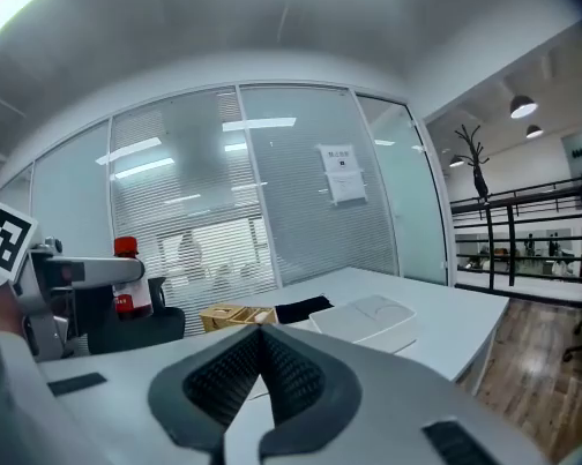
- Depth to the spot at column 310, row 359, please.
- around 0.07 m
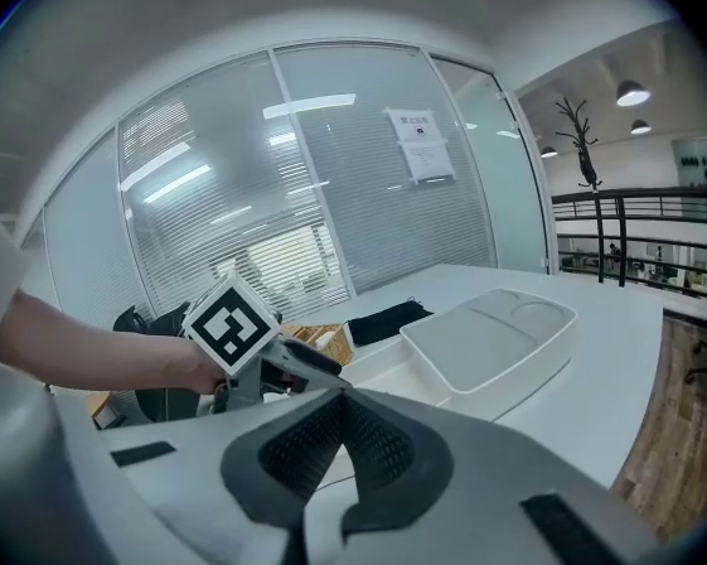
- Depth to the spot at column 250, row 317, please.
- around 0.15 m
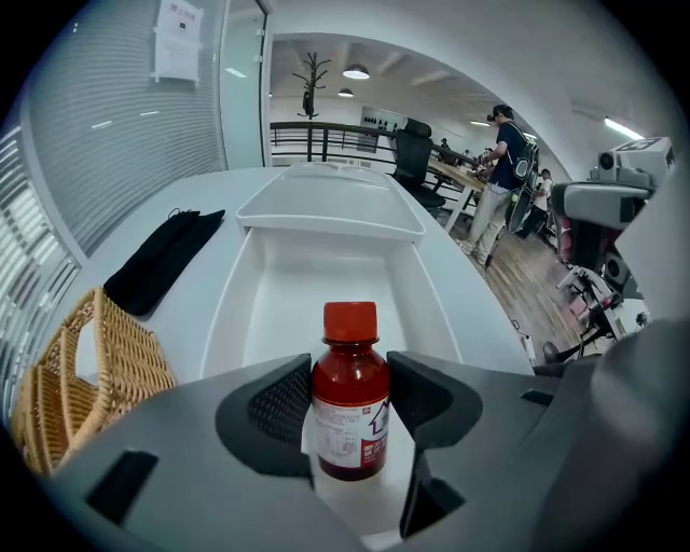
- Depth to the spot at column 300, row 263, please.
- around 0.19 m
